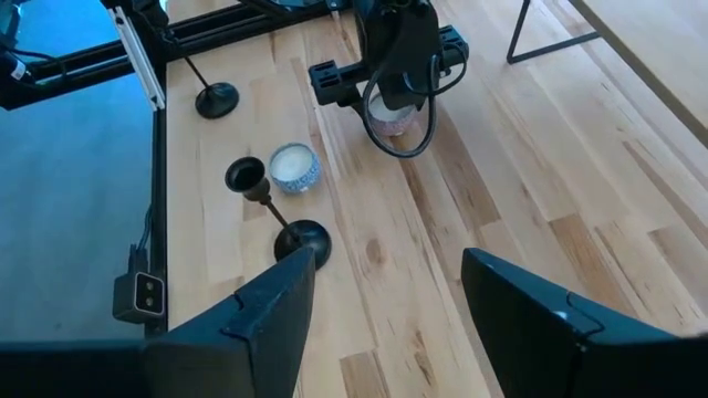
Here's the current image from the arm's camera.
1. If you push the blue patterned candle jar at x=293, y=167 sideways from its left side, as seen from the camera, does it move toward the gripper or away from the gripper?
toward the gripper
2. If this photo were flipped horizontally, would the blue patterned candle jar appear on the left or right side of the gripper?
right
